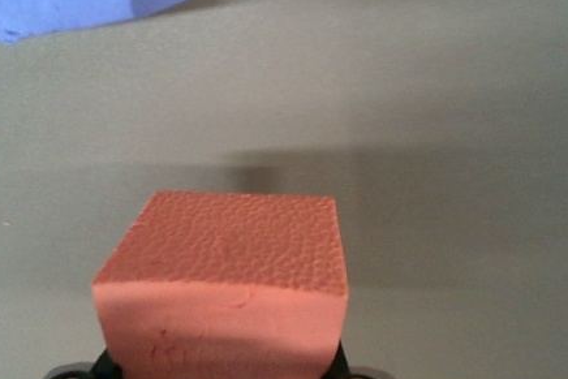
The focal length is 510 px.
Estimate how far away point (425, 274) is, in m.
0.219
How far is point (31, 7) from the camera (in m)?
0.132
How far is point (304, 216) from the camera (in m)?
0.154
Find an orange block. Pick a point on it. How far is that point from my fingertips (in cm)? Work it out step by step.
Where the fingertips would meet: pixel (230, 359), depth ≈ 16.4 cm
Orange block: pixel (222, 289), depth ≈ 11.8 cm
Forward = object depth − fingertip depth = 11.8 − 16.4 = -4.6 cm
Right of the fingertips ≈ 0.1 cm
Down from the fingertips ≈ -3.4 cm
Straight-line distance = √(forward² + right² + down²) = √((-4.6)² + 0.1² + (-3.4)²) = 5.7 cm
